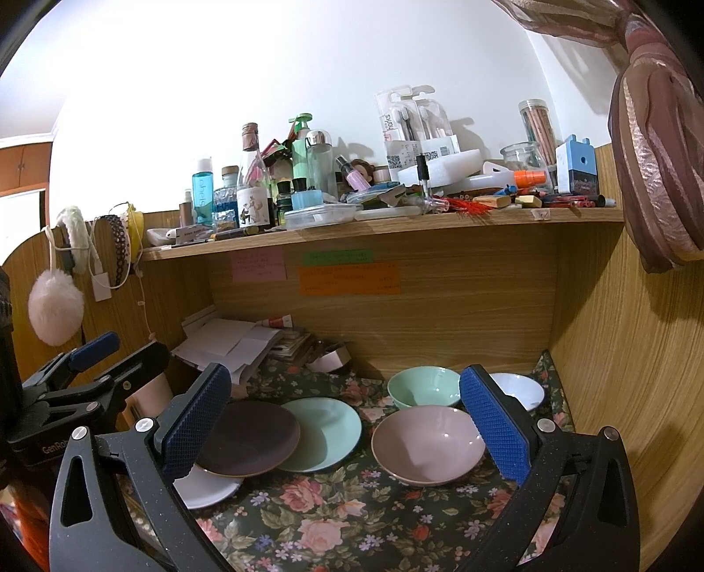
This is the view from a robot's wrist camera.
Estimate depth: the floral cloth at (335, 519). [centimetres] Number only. 24.8
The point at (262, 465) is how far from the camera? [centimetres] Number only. 31.5
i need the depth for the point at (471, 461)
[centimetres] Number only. 27.3
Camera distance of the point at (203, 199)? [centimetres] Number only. 44.6
